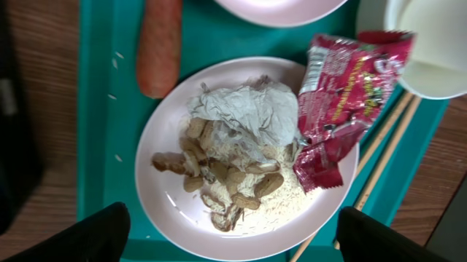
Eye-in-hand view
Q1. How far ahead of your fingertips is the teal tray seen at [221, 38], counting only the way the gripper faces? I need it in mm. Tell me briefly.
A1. Estimated 120 mm.

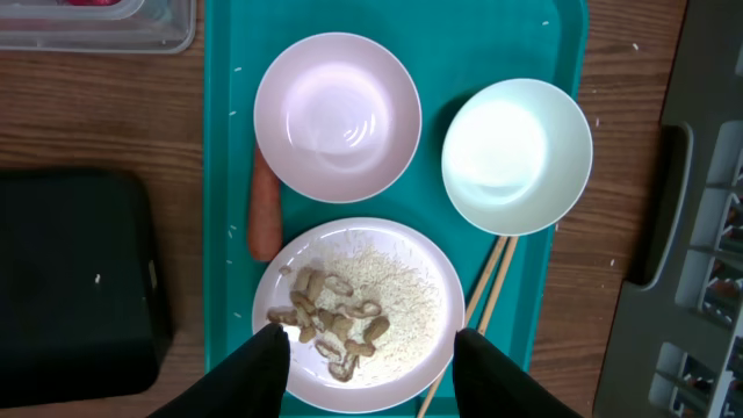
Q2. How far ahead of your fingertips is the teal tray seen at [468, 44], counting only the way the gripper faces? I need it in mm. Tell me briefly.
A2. Estimated 273 mm.

